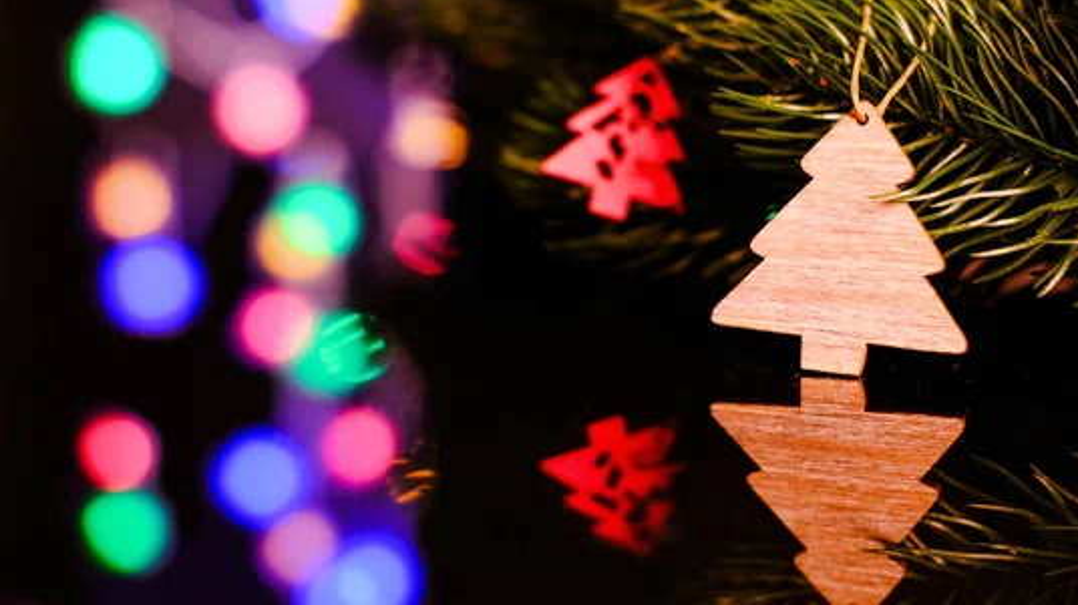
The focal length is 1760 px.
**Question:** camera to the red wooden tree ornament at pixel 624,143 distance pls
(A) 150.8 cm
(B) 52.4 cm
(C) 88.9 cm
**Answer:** (B)

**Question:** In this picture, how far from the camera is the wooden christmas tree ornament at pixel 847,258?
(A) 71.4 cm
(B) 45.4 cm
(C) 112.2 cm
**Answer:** (B)

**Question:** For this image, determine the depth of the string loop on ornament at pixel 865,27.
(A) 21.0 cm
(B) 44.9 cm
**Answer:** (B)

